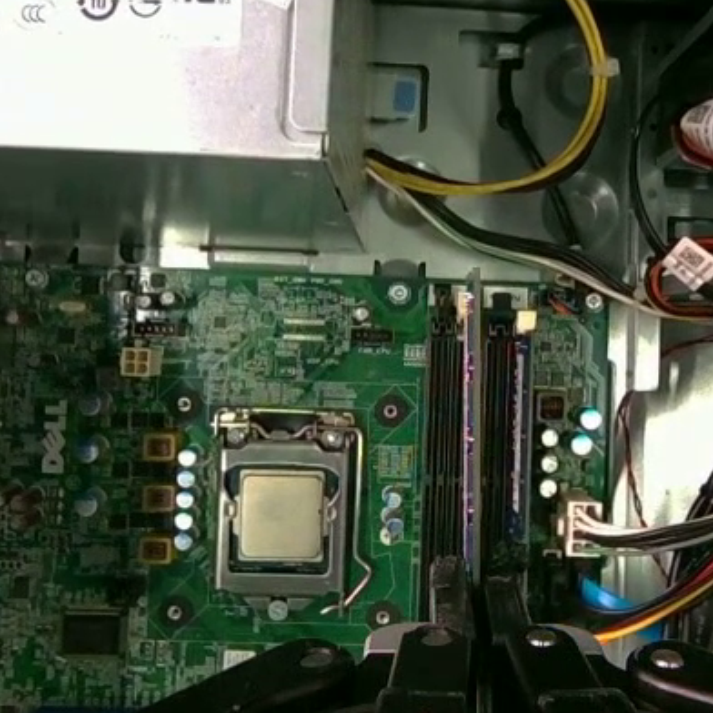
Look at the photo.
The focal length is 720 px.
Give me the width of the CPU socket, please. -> about 4.6 cm
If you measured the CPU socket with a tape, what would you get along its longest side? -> about 6.7 cm
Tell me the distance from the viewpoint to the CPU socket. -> about 25.8 cm
